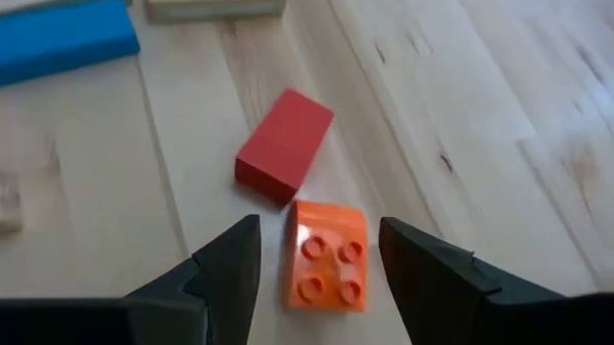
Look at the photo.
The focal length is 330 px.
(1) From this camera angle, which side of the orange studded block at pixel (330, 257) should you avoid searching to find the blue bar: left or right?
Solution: right
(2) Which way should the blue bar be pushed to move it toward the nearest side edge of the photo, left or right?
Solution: left
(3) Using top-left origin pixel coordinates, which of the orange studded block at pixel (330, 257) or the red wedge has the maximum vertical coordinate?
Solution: the orange studded block
